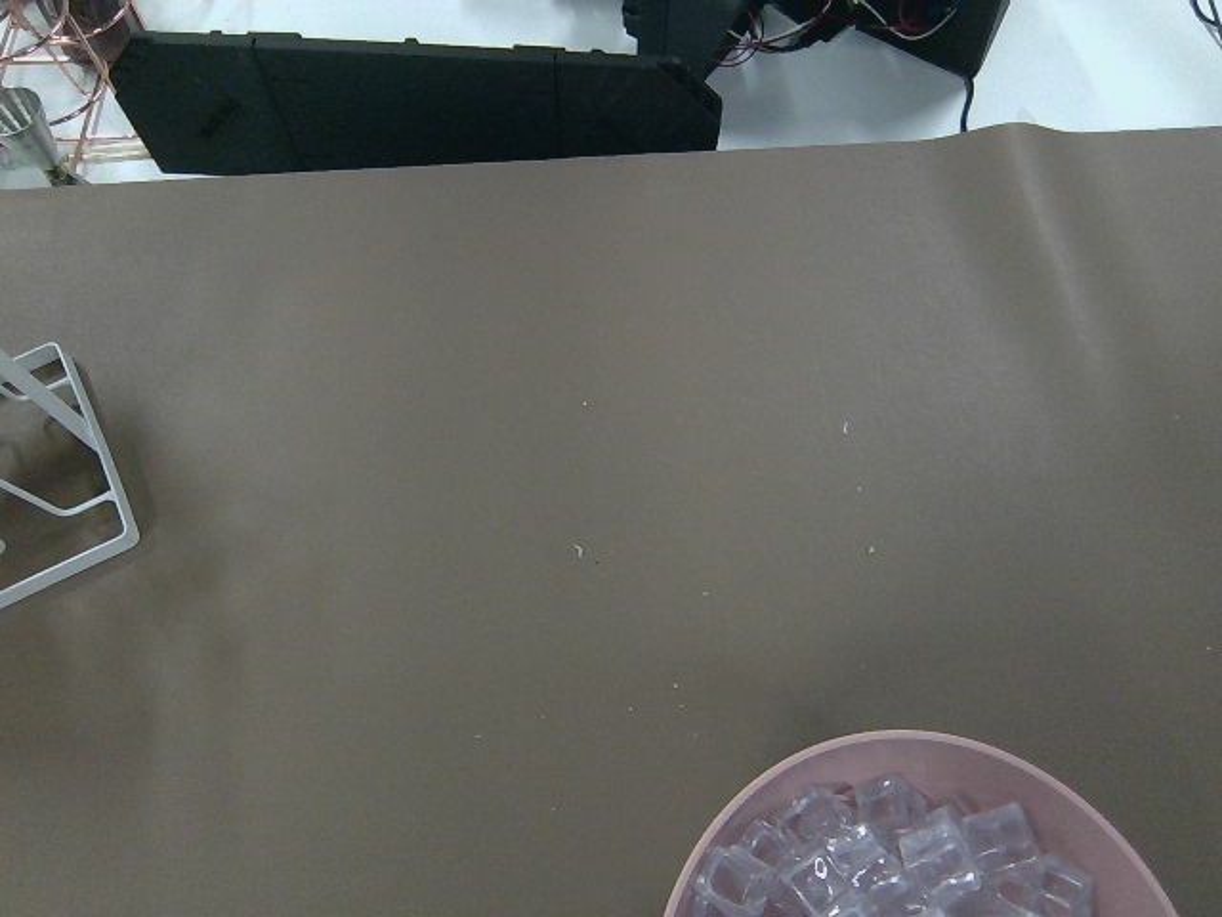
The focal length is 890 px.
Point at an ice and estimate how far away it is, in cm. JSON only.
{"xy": [999, 831], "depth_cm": 35.8}
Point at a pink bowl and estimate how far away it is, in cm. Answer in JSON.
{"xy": [957, 768], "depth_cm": 35.9}
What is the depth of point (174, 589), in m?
0.454
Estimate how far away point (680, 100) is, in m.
0.561
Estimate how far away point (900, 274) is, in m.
0.540
